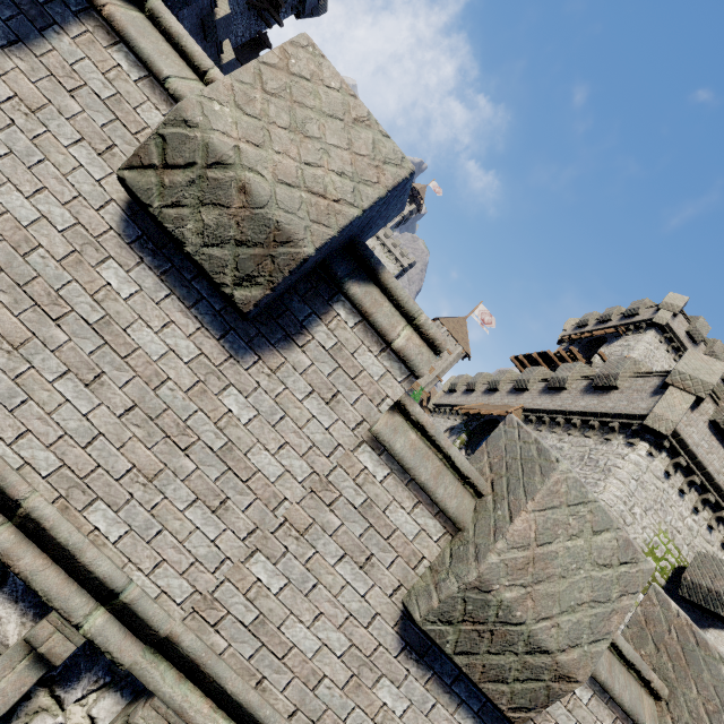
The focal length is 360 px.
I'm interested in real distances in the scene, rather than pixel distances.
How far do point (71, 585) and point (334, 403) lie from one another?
7.57 ft

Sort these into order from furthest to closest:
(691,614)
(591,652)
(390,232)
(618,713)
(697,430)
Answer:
(390,232)
(697,430)
(691,614)
(618,713)
(591,652)

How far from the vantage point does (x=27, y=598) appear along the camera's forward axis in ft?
9.37

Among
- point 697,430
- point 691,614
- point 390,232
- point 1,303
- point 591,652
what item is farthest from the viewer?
point 390,232

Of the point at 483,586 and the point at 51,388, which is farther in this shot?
the point at 483,586

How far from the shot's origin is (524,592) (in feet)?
9.37

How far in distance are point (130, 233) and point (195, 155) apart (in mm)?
820

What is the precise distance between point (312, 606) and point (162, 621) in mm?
1097

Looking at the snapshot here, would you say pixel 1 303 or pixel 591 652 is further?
pixel 591 652

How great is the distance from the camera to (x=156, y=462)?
8.94ft

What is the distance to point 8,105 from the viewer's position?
8.80 feet

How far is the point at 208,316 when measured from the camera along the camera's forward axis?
9.53ft

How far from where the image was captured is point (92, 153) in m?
2.79

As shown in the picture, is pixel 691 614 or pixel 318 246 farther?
pixel 691 614

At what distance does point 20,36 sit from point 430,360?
4.10 m

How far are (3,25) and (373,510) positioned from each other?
187 inches

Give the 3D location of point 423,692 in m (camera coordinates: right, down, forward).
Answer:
(0.53, 2.85, 3.11)

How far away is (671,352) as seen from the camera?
2923 centimetres

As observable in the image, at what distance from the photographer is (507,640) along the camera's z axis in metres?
2.88

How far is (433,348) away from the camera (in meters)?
3.45

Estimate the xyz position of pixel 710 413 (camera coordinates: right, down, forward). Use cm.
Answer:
(1403, 207, 1455)

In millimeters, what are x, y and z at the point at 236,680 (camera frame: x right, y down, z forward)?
(-941, 2397, 2725)

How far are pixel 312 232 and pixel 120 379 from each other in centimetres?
181
